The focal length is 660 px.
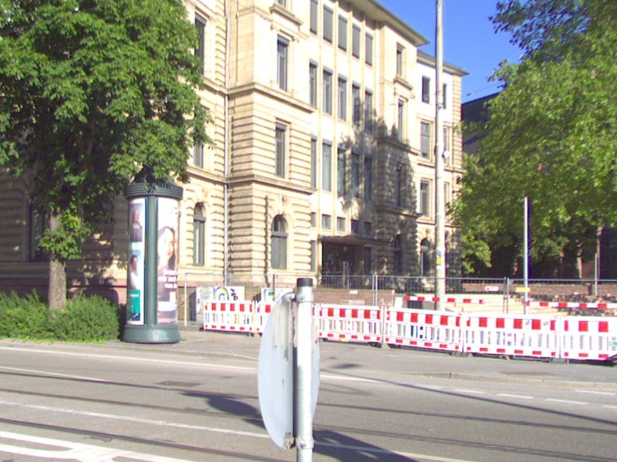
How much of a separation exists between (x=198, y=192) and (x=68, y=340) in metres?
14.7

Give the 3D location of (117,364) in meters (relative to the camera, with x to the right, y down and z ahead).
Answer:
(-3.99, 2.72, 13.29)

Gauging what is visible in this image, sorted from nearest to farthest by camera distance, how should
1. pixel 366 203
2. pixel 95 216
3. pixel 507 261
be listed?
pixel 95 216, pixel 366 203, pixel 507 261

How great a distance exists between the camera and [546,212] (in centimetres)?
3044

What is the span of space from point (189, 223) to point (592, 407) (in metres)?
23.0

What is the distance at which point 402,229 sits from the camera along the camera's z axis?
4747 cm

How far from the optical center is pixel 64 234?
60.9 ft

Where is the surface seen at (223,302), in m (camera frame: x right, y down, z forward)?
(-3.38, 2.73, 25.88)

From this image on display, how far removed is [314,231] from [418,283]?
16685 millimetres

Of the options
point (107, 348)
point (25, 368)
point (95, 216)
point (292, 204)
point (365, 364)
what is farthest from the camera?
point (292, 204)

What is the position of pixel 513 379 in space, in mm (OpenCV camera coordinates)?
(3547, 2569, 12351)

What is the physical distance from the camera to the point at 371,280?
4502cm

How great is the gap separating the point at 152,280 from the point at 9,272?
1229 cm

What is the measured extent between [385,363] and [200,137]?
29.9 ft

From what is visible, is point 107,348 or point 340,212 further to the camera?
point 340,212

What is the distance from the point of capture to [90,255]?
2489 cm

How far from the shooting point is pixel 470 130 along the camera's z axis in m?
31.6

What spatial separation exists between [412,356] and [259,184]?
17.2 m

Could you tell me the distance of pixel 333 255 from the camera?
153 feet

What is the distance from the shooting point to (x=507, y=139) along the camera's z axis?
109 feet

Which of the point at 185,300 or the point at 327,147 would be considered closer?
the point at 185,300

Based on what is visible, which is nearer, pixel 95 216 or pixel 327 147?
pixel 95 216

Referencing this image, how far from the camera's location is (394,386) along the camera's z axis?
435 inches
